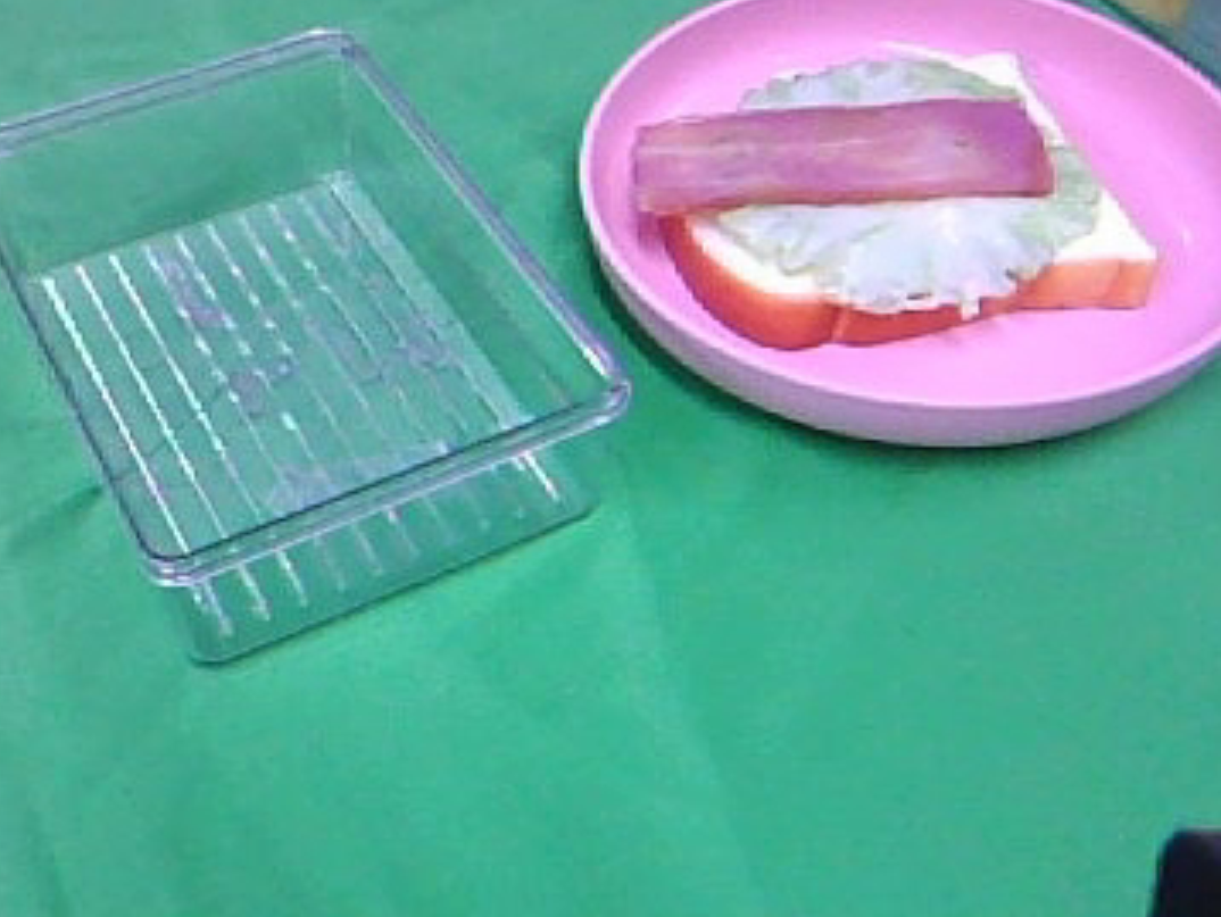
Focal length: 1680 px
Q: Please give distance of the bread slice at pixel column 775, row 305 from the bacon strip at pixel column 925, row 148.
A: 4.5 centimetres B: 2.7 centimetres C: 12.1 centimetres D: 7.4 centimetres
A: D
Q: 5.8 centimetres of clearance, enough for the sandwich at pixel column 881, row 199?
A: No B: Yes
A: A
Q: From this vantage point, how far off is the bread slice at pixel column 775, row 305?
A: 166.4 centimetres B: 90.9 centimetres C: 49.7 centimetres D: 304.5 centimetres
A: C
